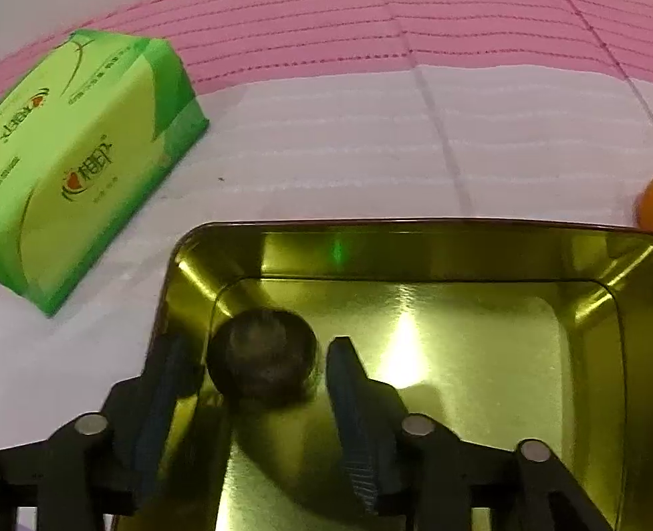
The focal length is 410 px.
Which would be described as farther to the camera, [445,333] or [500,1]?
[500,1]

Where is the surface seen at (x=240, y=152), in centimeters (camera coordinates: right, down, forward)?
(-4.2, -5.6, 19.7)

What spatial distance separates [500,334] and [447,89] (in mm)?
129

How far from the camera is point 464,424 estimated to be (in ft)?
0.448

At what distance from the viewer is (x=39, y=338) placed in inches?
6.44

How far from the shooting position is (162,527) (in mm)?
110

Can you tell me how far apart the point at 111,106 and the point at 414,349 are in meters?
0.155

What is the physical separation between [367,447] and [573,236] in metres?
0.091

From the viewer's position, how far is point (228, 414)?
0.145m

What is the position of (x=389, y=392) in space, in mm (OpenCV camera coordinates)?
(16, 31, 96)

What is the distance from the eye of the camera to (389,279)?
0.513 ft

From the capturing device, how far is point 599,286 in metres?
0.145

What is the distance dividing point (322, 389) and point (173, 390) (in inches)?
2.68

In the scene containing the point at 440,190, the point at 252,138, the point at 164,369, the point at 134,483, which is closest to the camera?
the point at 134,483

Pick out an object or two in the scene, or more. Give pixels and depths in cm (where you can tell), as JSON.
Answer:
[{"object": "green tissue pack", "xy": [70, 170], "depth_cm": 14.2}, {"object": "dark wrinkled passion fruit", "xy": [265, 365]}, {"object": "gold tin", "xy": [651, 388]}]

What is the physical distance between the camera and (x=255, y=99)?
211 millimetres

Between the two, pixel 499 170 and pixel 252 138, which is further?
pixel 252 138

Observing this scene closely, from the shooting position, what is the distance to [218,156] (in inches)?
7.77
